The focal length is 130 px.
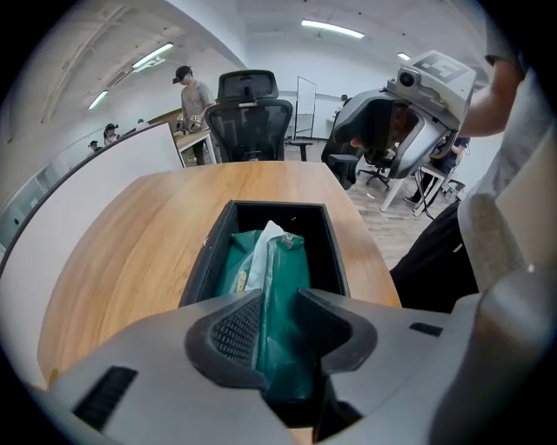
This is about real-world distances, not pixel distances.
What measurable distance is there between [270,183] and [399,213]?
201.2 cm

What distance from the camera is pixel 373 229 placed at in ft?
4.077

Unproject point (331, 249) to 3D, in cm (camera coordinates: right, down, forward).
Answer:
(5.3, 2.7, 12.6)

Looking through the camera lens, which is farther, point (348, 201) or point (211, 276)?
point (348, 201)

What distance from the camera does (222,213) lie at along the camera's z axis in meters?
0.155

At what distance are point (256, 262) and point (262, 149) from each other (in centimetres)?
93.5

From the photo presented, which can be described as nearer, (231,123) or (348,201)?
(348,201)

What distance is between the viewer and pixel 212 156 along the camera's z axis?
5.502 ft

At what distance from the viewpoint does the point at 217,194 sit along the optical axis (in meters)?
0.352

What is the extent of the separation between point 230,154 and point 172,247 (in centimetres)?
82.8

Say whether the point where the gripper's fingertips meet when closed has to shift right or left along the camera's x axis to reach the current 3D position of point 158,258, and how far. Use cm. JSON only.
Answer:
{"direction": "left", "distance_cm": 24.8}

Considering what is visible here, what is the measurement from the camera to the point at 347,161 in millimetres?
756

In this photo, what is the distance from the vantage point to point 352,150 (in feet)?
2.918

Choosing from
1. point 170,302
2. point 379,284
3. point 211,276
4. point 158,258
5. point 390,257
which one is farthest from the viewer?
point 390,257

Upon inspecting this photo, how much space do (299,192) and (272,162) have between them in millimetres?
234

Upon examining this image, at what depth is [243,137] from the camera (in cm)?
74.9

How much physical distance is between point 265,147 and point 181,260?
2.927ft

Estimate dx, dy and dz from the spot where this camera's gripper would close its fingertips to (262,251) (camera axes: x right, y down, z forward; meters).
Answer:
(-0.023, -0.027, 0.008)

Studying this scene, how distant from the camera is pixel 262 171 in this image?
17.65 inches

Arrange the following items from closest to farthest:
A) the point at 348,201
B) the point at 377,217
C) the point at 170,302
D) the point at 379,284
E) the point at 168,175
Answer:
1. the point at 170,302
2. the point at 379,284
3. the point at 348,201
4. the point at 168,175
5. the point at 377,217

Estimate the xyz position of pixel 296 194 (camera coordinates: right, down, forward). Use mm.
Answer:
(48, -78, 348)

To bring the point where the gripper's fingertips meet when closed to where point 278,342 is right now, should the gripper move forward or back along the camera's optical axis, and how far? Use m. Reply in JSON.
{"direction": "back", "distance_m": 0.022}

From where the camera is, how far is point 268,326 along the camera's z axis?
0.309 feet

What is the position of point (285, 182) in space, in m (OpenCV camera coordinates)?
(0.020, -0.127, 0.394)

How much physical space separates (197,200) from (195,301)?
323 millimetres

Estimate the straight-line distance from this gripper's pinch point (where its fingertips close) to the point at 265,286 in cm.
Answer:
2.0

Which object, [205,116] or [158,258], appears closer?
[158,258]
